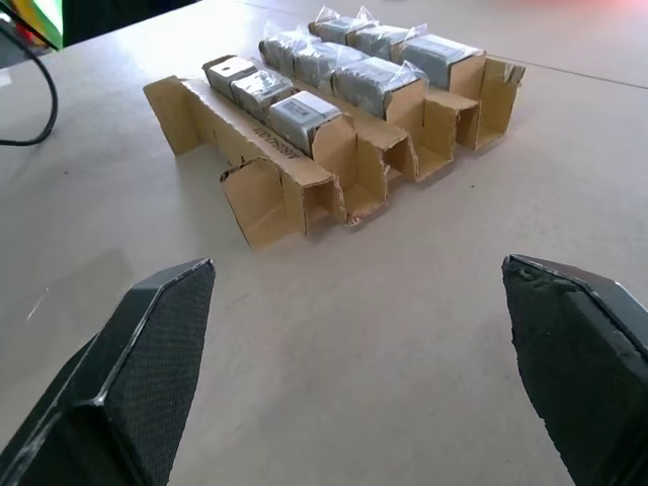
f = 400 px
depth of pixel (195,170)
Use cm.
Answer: ~27.0 centimeters
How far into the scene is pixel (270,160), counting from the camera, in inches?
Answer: ~7.9 inches
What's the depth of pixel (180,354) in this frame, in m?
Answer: ~0.078 meters
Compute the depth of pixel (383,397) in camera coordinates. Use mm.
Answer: ~134 millimeters
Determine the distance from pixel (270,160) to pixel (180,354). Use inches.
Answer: ~5.4 inches
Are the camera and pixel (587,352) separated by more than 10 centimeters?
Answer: No
